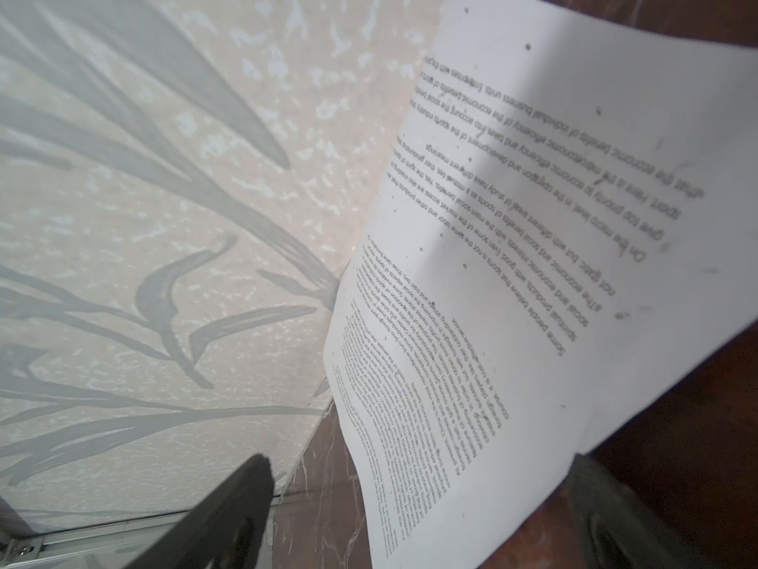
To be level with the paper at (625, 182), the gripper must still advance 0.04 meters.
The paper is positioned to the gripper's right.
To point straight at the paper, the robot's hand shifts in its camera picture up.
